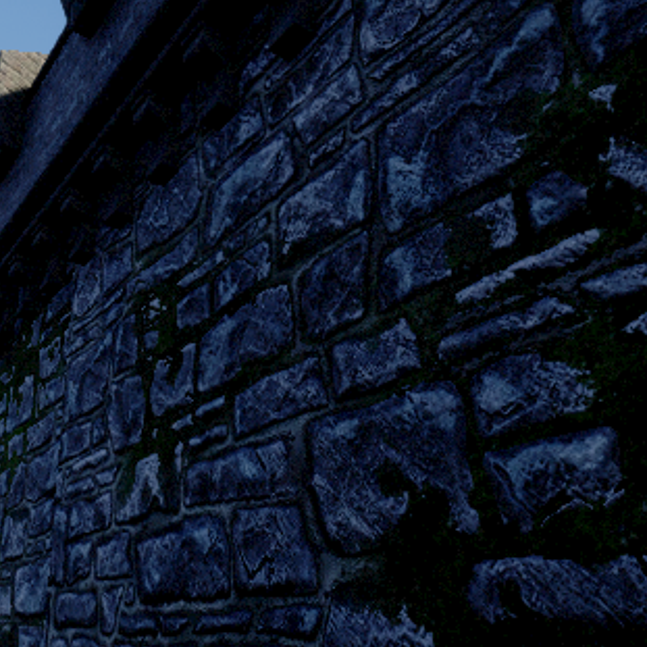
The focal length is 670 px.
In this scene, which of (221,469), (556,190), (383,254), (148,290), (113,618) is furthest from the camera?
(148,290)

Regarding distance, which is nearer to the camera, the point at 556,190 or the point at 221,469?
the point at 556,190

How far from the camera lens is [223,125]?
18.9ft

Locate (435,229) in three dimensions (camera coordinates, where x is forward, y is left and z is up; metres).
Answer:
(3.66, -0.58, 0.51)

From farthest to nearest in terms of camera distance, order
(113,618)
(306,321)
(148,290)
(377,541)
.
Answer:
(148,290)
(113,618)
(306,321)
(377,541)

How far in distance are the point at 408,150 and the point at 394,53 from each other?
74cm

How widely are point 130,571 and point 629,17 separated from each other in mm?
5088

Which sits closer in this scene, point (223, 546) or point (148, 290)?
point (223, 546)

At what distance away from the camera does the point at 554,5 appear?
3.38 metres

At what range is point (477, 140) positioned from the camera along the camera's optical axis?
3.57 metres

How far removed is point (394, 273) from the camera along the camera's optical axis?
3.83 meters

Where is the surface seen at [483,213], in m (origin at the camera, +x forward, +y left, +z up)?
(3.45, -0.78, 0.56)

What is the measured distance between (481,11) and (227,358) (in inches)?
110

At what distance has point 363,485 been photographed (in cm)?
368

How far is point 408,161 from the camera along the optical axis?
155 inches

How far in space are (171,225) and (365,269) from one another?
9.21ft

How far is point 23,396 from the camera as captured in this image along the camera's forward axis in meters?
8.65

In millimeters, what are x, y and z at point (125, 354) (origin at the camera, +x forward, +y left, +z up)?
(6381, 1965, -303)

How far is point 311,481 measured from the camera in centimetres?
400

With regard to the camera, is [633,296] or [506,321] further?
[506,321]

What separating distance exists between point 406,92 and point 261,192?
1462 mm

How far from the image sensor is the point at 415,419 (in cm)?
351

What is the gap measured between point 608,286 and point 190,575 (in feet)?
11.3
